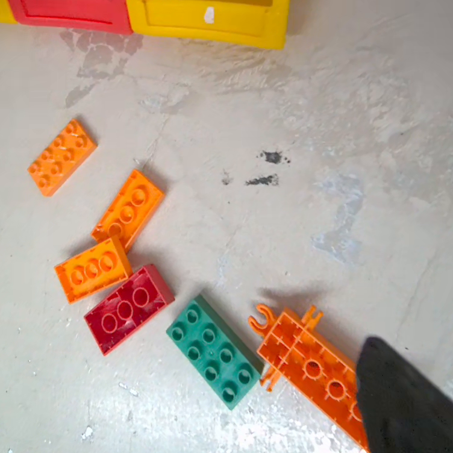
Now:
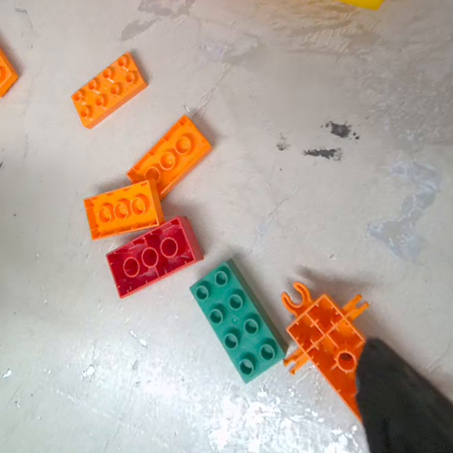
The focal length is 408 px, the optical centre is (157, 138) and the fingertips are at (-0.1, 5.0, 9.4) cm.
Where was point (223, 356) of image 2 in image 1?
[207, 388]
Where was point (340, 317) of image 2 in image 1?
[300, 330]
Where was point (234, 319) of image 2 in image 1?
[210, 352]
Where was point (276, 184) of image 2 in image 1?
[227, 216]
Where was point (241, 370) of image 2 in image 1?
[225, 399]
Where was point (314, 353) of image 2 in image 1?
[284, 368]
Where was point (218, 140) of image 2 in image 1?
[169, 186]
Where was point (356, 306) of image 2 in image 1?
[312, 317]
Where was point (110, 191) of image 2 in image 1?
[78, 254]
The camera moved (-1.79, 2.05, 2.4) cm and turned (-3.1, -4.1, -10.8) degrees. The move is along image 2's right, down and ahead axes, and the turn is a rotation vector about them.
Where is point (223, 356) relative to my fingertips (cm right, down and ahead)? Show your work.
Match in image 1: (207, 388)
Lens distortion: small, but non-square pixels can throw off triangulation
Depth ≈ 28.0 cm
Right of the camera ≈ 4.6 cm
Down from the camera ≈ 14.0 cm
From the fingertips = (right, down, depth) − fingertips = (4.6, 14.0, 28.0) − (-0.1, 5.0, 9.4) = (4.7, 9.0, 18.6) cm
Between the fingers? no
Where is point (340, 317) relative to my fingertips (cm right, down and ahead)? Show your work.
Match in image 1: (300, 330)
Lens distortion: small, but non-square pixels can throw off triangulation
Depth ≈ 23.8 cm
Right of the camera ≈ 10.7 cm
Down from the camera ≈ 9.8 cm
From the fingertips = (right, down, depth) − fingertips = (10.7, 9.8, 23.8) − (-0.1, 5.0, 9.4) = (10.8, 4.8, 14.4) cm
Between the fingers? no
